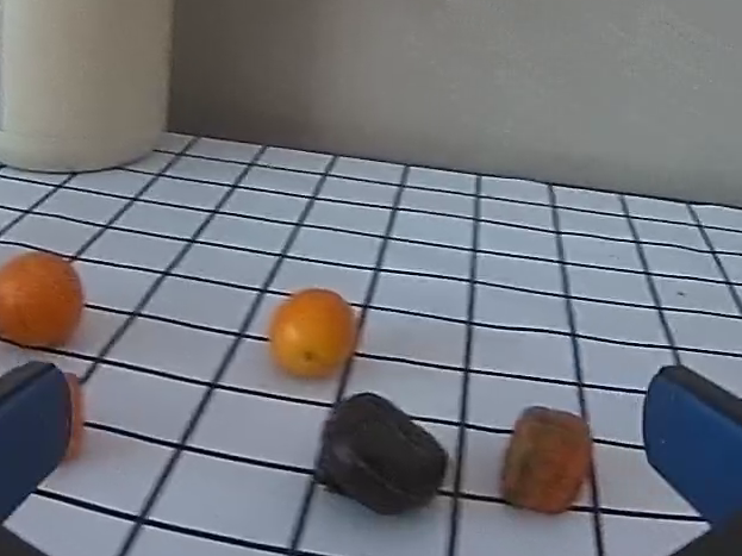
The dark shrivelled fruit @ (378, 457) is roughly 41 mm across.
